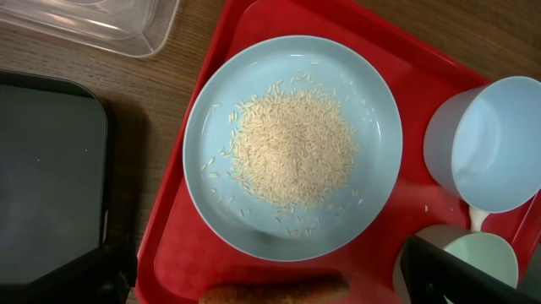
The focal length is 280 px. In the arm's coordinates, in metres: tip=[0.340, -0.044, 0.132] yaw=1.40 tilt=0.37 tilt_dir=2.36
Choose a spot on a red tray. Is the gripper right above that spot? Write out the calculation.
Red tray: pixel (188, 261)
Spot straight below the gripper: (233, 169)
Error right in the image ≈ -0.038 m
Error up in the image ≈ -0.081 m
Image right, in the arm's axes = (cos(yaw), sin(yaw)) = (cos(1.40), sin(1.40)) = (0.170, 0.985)
Image up, in the arm's axes = (-sin(yaw), cos(yaw)) = (-0.985, 0.170)
Move = error right × image right + error up × image up = -0.038 × (0.170, 0.985) + (-0.081) × (-0.985, 0.170) = (0.073, -0.051) m
New position = tip + move = (0.340, -0.044) + (0.073, -0.051) = (0.413, -0.095) m
Distance to move = √(0.073² + (-0.051)²) = 0.089 m
Lined up (within 0.02 m)? 0.089 ≥ 0.02, so no
